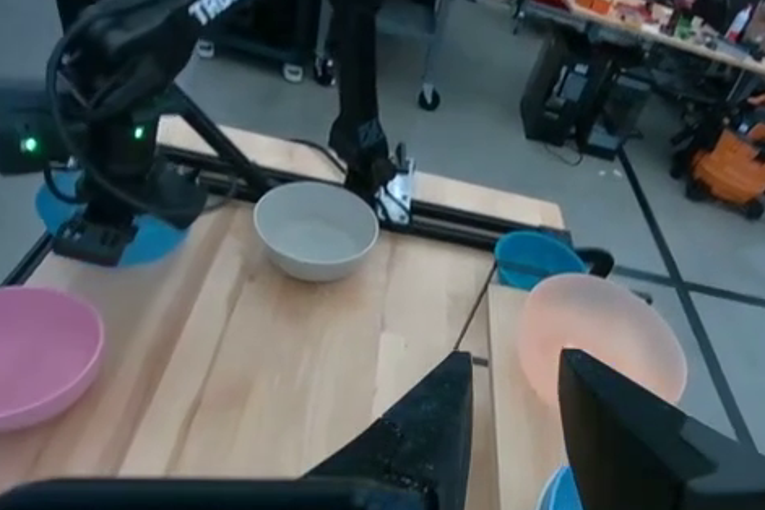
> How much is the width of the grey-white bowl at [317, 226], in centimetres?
Best guess: 17 centimetres.
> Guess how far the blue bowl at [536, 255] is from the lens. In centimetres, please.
Around 85 centimetres.
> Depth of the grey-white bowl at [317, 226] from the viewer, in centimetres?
It's roughly 80 centimetres from the lens.
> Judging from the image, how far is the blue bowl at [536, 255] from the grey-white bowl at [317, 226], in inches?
roughly 14 inches
